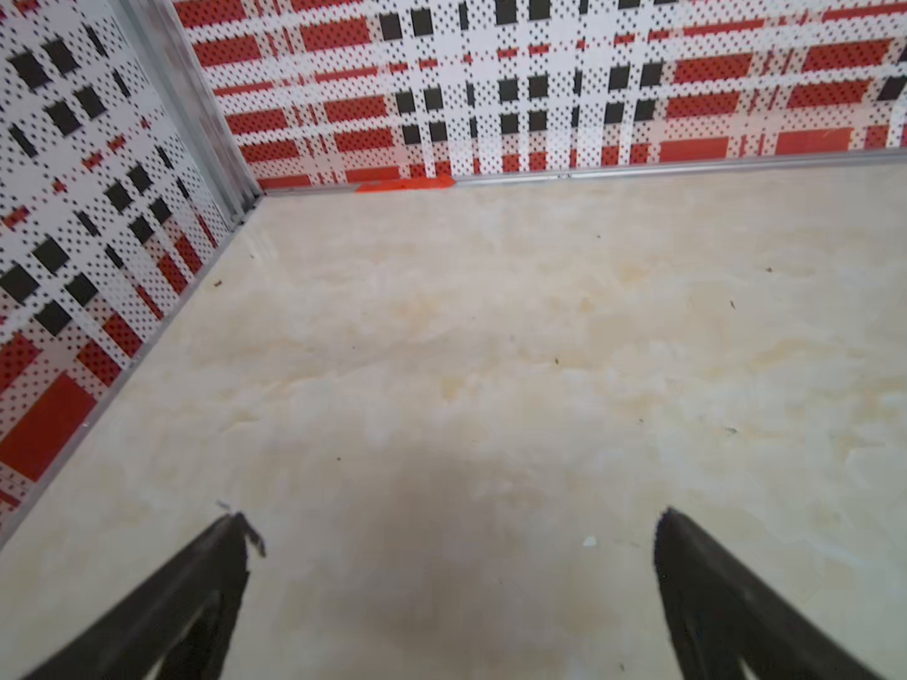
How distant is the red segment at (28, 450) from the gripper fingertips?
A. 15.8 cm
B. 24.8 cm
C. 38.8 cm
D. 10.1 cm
C
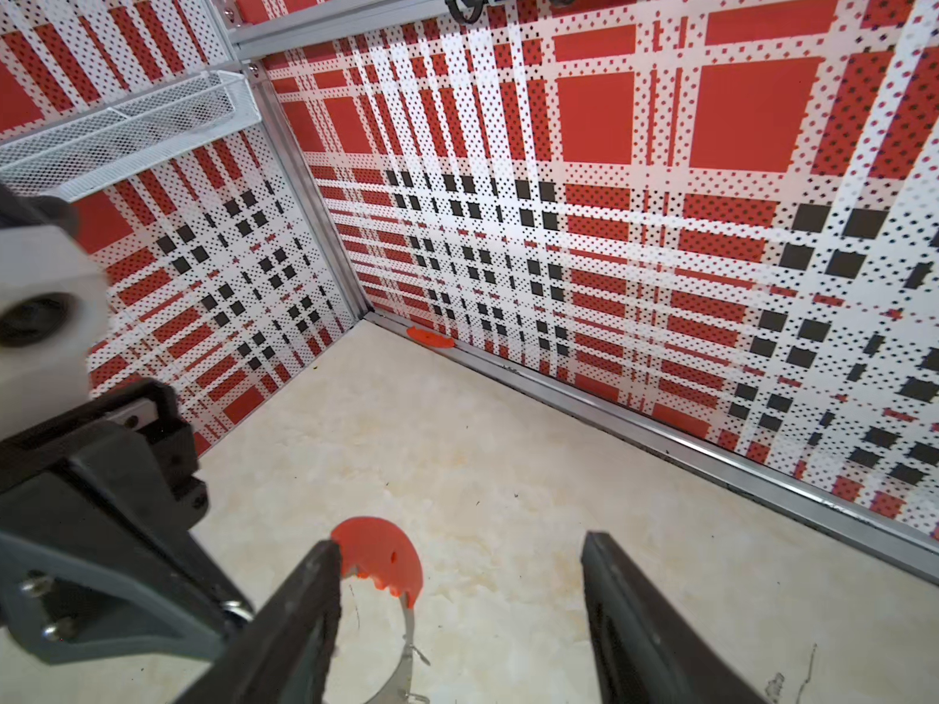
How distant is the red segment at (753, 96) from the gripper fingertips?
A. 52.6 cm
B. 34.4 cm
B
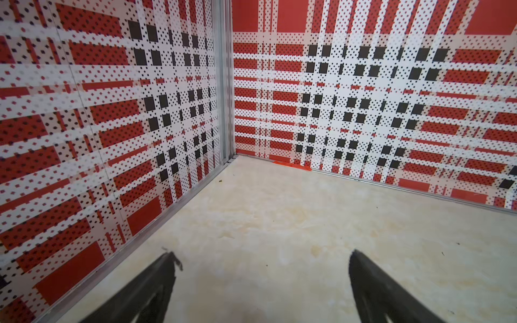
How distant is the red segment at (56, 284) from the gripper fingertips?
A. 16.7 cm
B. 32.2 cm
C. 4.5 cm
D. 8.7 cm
B
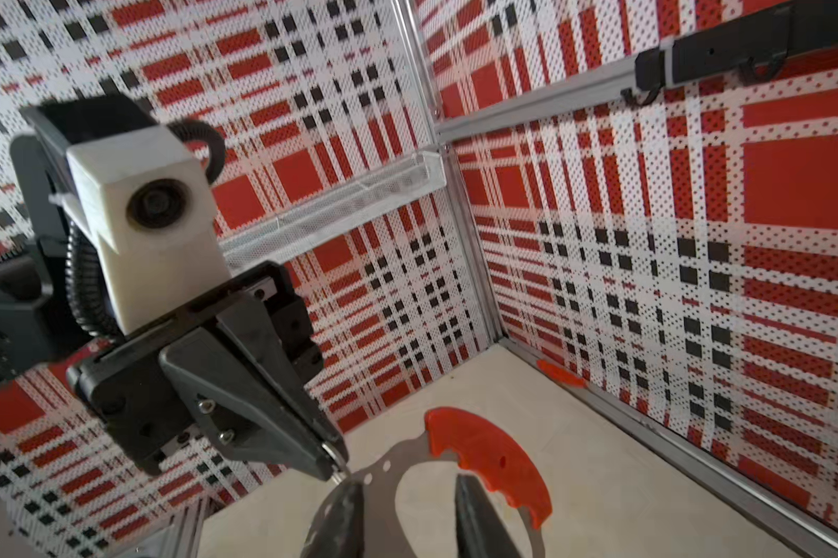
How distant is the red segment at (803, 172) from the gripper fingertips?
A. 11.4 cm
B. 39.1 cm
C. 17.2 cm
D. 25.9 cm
B
